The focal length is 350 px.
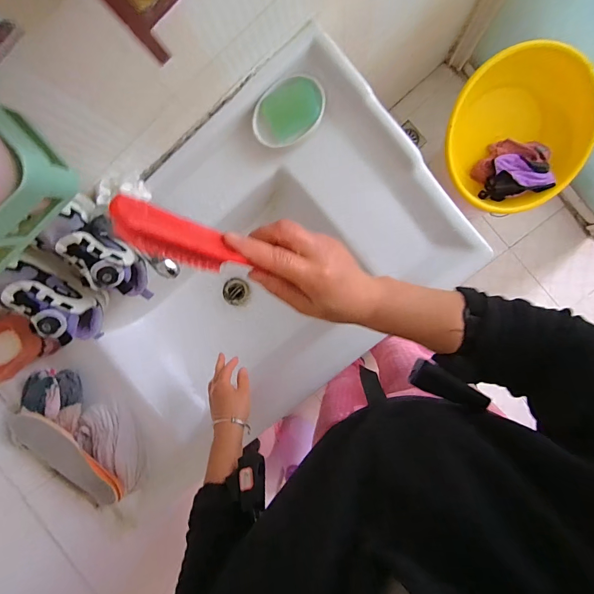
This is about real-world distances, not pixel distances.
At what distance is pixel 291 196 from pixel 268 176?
0.05 meters

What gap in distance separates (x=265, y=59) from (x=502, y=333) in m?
0.51

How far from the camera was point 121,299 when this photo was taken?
0.66 metres

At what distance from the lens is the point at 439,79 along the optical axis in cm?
123.4

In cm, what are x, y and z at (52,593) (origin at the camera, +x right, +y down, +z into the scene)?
(-37.5, 45.4, 53.5)

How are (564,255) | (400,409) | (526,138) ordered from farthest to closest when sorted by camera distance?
(564,255)
(526,138)
(400,409)

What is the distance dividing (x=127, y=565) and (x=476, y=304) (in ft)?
2.43

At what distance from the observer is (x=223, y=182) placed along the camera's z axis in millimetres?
605

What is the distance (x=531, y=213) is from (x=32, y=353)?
1.45m

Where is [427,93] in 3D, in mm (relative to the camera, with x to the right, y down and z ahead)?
(472, -737, 1261)

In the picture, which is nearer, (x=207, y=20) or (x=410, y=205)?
(x=207, y=20)

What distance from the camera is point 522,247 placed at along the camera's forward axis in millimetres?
1226

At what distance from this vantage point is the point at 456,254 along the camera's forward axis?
558 mm

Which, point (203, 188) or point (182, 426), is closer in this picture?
point (203, 188)

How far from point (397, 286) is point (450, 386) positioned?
0.10 m

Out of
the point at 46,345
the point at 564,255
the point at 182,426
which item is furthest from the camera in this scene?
the point at 564,255

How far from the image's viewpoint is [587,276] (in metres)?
1.20

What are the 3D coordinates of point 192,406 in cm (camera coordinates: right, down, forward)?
(-21.8, 22.8, 72.5)

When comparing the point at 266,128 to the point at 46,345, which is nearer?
the point at 266,128

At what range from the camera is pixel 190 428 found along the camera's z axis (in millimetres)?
721

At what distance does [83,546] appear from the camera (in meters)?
0.60

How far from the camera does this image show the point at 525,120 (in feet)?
2.94

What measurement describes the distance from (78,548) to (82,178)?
60.3 centimetres
